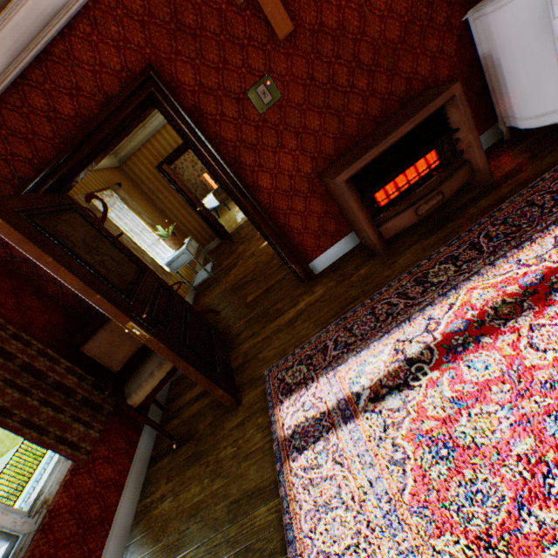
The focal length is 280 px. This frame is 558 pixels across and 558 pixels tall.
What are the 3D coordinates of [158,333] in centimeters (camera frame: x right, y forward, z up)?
(-93, 215, -42)

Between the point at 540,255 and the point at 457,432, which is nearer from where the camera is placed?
the point at 457,432

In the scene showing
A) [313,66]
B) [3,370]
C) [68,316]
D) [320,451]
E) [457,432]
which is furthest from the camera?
[68,316]

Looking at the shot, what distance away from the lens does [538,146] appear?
8.04 ft

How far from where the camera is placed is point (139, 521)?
220 centimetres

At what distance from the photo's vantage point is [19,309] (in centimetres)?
256

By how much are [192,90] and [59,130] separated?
117 centimetres

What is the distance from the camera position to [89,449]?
7.35 ft

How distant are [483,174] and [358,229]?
1.17 meters

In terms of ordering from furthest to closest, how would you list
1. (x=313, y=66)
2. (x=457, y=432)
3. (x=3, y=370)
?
(x=313, y=66) → (x=3, y=370) → (x=457, y=432)

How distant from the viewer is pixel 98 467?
2.29 metres

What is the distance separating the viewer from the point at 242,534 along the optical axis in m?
1.62

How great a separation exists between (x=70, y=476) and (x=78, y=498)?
0.17 meters

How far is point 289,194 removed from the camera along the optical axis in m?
2.85

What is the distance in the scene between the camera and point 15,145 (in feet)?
7.71

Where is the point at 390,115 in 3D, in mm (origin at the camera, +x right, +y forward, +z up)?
(1067, 2678, 1569)

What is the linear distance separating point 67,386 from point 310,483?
7.05ft

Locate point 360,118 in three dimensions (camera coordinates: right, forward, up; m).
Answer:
(0.77, 2.65, 1.53)

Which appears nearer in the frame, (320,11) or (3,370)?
(3,370)

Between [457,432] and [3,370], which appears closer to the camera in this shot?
[457,432]

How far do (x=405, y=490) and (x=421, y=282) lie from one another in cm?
139

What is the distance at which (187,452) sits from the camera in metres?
2.43

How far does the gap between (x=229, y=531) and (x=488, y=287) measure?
219cm
